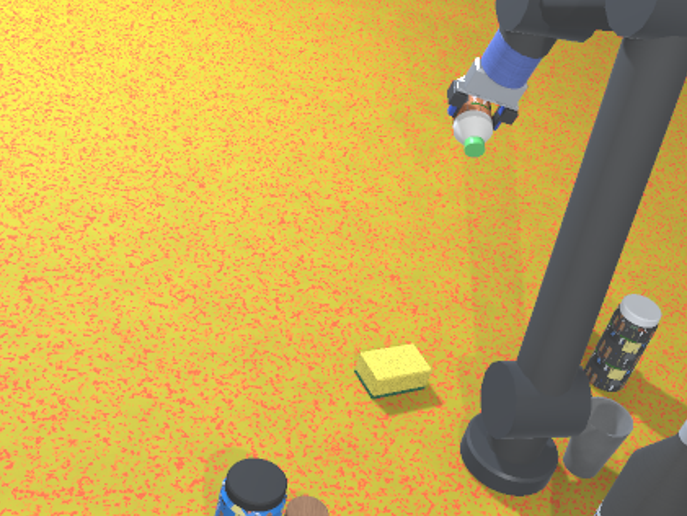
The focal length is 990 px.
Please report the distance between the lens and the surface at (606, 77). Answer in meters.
approx. 2.5 metres
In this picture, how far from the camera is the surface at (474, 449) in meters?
approx. 1.3 metres
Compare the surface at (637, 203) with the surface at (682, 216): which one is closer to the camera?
the surface at (637, 203)
